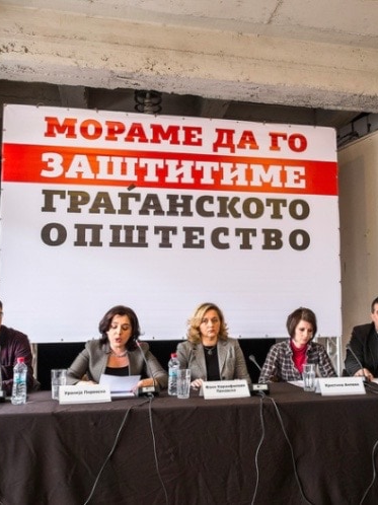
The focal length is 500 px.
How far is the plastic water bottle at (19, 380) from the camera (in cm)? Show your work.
Edge pixels: (22, 357), (18, 404)
Physical size parallel to the image plane ≈ 17.3 cm
Size in pixels = √((22 - 18)² + (404 - 357)²) = 47 px
Distance from the camera = focal length · physical size / size in pixels = 500 · 17.3 / 47 = 184.0 cm
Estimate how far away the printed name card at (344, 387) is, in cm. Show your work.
Edge pixels: (316, 387), (365, 386)
Physical size parallel to the image plane ≈ 18.4 cm
Size in pixels = √((365 - 316)² + (387 - 386)²) = 49 px
Distance from the camera = focal length · physical size / size in pixels = 500 · 18.4 / 49 = 187.8 cm
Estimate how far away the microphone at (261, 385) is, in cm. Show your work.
Edge pixels: (249, 355), (266, 395)
Physical size parallel to the image plane ≈ 16.3 cm
Size in pixels = √((266 - 249)² + (395 - 355)²) = 43 px
Distance from the camera = focal length · physical size / size in pixels = 500 · 16.3 / 43 = 189.5 cm
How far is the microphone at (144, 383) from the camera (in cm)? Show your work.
Edge pixels: (146, 343), (143, 394)
Physical size parallel to the image plane ≈ 19.0 cm
Size in pixels = √((146 - 143)² + (394 - 343)²) = 51 px
Distance from the camera = focal length · physical size / size in pixels = 500 · 19.0 / 51 = 186.3 cm
